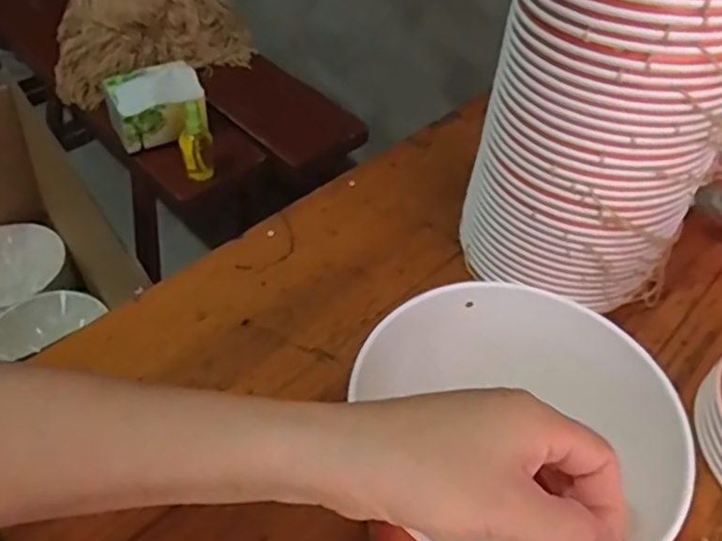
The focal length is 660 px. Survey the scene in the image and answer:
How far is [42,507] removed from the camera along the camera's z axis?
0.929 ft

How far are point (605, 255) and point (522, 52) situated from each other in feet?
0.532

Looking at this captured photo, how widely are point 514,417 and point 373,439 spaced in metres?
0.056

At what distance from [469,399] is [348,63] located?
43.81 inches

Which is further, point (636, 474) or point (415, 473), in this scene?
point (636, 474)

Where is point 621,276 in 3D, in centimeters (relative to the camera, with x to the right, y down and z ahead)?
(20.0, 0.4, 52.2)

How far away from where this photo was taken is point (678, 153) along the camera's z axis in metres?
0.438

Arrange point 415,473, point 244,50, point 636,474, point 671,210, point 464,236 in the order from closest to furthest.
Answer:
point 415,473, point 636,474, point 671,210, point 464,236, point 244,50

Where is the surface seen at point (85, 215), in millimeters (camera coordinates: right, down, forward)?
(-378, -76, 877)

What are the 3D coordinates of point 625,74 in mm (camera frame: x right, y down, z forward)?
(157, -117, 399)

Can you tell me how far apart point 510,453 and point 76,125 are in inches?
67.71

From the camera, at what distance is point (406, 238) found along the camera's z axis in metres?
0.601

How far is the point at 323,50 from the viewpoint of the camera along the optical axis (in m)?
1.322

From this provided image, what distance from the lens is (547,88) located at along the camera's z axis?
0.439 m

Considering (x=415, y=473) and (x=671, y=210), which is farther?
(x=671, y=210)

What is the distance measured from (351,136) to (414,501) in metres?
0.842

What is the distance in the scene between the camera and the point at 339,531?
1.389 feet

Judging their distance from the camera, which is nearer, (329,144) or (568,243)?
(568,243)

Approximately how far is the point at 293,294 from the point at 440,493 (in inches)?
12.72

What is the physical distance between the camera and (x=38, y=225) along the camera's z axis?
956mm

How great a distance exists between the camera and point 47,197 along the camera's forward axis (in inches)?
35.04

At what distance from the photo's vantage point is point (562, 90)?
429 millimetres

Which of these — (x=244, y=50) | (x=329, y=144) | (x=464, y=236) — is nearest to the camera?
(x=464, y=236)
